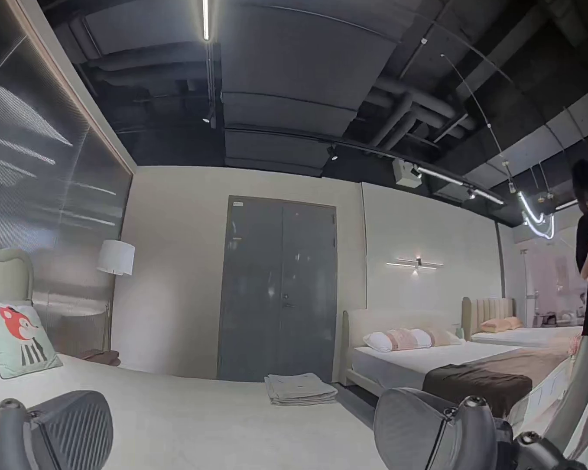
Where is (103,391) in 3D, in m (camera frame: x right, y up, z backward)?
(-0.760, -0.626, -0.646)

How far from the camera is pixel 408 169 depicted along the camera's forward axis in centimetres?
378.1

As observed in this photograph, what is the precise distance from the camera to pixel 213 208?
302.0cm

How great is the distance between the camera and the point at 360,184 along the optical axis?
3660mm

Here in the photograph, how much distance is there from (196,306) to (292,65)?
2.652m

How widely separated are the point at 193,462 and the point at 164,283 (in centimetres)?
255.2

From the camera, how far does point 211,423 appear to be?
62.4cm

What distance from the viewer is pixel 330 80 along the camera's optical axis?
192.4 centimetres

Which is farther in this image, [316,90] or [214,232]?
[214,232]

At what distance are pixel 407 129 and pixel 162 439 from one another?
4.081 m

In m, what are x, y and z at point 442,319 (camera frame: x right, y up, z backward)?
(2.252, -1.129, -3.124)

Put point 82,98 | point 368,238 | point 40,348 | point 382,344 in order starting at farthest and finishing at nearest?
point 368,238
point 382,344
point 82,98
point 40,348

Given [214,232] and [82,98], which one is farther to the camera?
[214,232]

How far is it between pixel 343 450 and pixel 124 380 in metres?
1.035

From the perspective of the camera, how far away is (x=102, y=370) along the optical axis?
2.844 feet

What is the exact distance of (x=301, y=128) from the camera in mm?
2578

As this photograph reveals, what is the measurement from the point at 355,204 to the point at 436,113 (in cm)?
197.7

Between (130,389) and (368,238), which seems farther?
(368,238)

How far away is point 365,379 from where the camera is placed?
2.207 meters

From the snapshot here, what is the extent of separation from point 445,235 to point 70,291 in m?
5.160

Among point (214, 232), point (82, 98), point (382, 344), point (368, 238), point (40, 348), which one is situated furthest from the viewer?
point (368, 238)

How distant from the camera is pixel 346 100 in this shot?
214.7 cm

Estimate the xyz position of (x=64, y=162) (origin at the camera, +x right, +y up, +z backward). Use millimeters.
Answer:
(-1883, 733, -1421)
